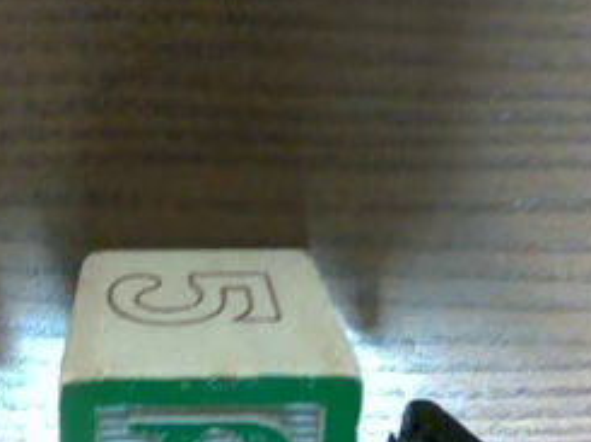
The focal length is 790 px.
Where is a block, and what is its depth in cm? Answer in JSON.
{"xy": [211, 402], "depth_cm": 7.4}
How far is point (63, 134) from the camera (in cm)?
9.8
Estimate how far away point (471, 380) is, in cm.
11.1
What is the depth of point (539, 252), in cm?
10.5
